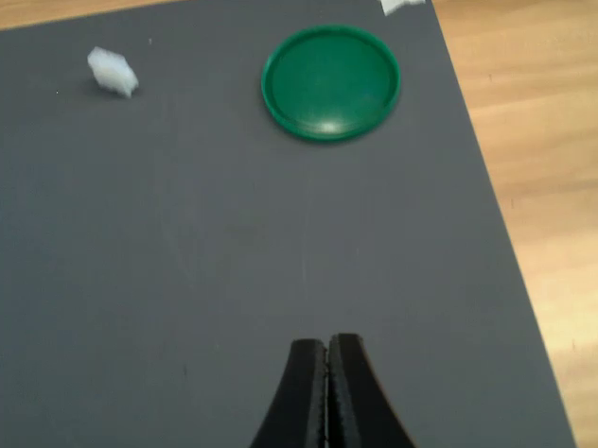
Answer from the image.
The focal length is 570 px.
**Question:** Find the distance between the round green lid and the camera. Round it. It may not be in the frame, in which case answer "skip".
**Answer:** approximately 15 in

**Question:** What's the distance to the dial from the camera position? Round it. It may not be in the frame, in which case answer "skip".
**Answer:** skip

